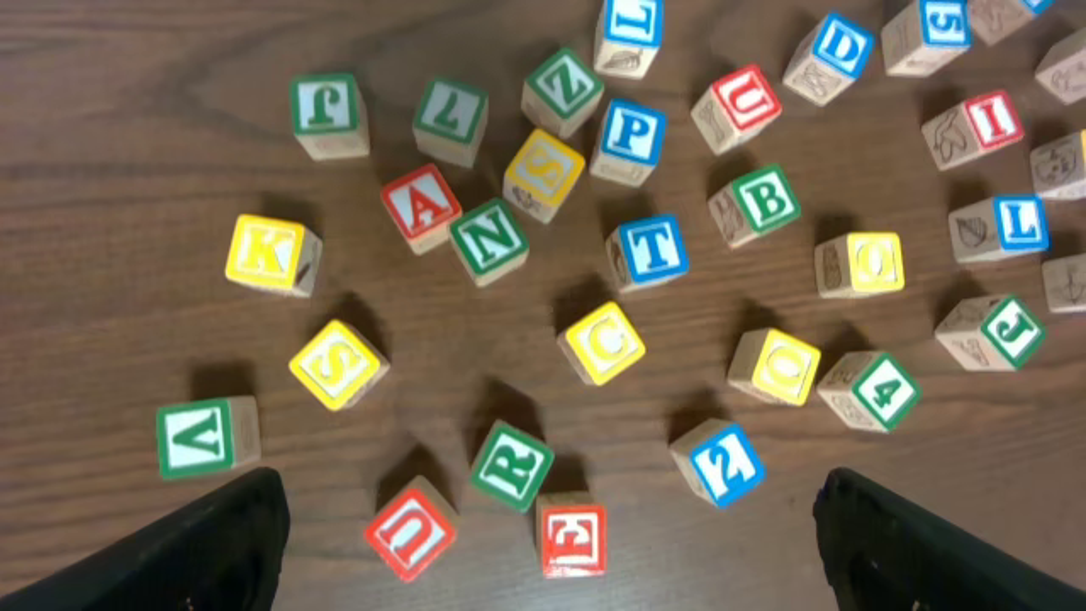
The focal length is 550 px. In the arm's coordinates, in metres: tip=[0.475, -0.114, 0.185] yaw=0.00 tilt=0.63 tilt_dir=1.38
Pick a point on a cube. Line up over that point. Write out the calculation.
Cube: pixel (209, 430)
Where the gripper would land: (497, 437)
Error right in the picture ~ -0.123 m
Error up in the picture ~ 0.002 m
Picture right, in the arm's axes = (cos(yaw), sin(yaw)) = (cos(0.00), sin(0.00)) = (1.000, 0.000)
Picture up, in the arm's axes = (-sin(yaw), cos(yaw)) = (0.000, 1.000)
Move = error right * picture right + error up * picture up = -0.123 * (1.000, 0.000) + 0.002 * (0.000, 1.000) = (-0.123, 0.002) m
Goal = tip + move = (0.475, -0.114) + (-0.123, 0.002) = (0.352, -0.112) m
Distance to move = sqrt((-0.123)**2 + 0.002**2) = 0.123 m
Lined up to begin with (within 0.02 m)? 0.123 >= 0.02, so no
